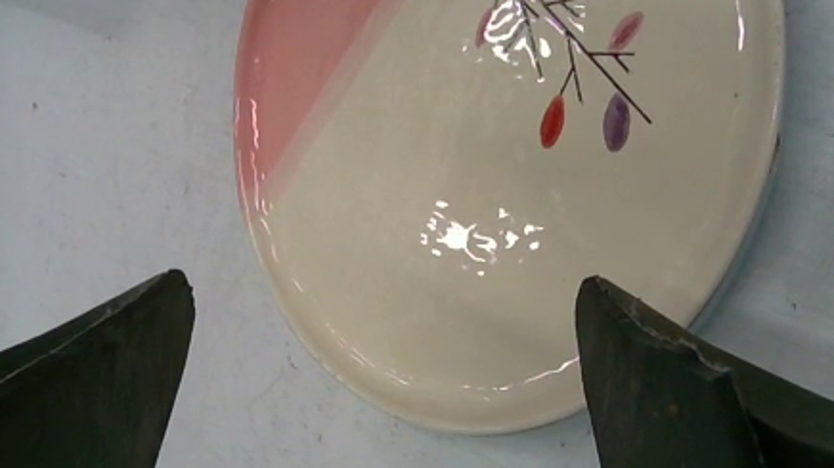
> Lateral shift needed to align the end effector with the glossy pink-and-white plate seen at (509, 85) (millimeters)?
Maybe 34 millimeters to the right.
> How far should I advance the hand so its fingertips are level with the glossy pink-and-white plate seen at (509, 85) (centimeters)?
8.8 centimeters.
